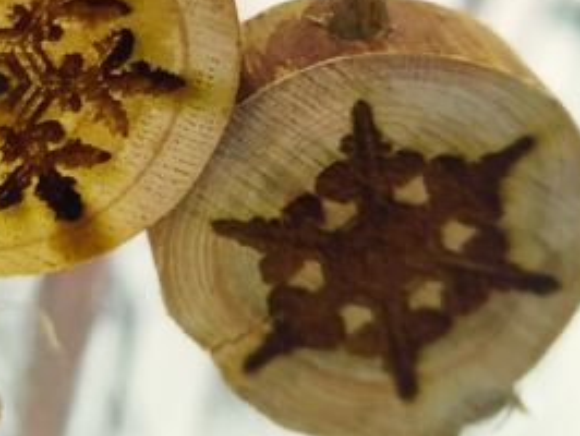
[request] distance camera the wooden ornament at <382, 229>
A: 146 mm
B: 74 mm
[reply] A
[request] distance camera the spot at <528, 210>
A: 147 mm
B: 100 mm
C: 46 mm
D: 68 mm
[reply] A
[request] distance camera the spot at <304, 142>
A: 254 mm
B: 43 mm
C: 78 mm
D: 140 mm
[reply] D
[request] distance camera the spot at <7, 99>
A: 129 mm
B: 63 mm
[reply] A
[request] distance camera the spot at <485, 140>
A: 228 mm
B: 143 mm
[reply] B
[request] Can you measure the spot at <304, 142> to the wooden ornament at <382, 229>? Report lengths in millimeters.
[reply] 13 mm
